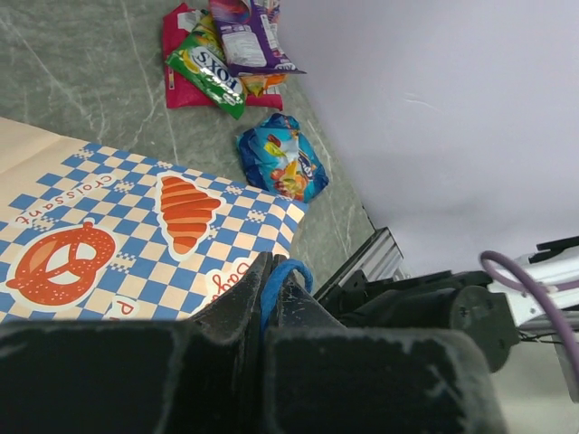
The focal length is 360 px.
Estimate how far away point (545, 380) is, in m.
0.93
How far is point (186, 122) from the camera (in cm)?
56.6
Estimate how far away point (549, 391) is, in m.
0.94
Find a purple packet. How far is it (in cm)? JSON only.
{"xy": [251, 49], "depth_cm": 55.7}
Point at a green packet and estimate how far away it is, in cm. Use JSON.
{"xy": [197, 59], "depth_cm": 54.4}
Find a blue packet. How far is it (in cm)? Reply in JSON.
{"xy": [280, 162], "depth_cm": 62.1}
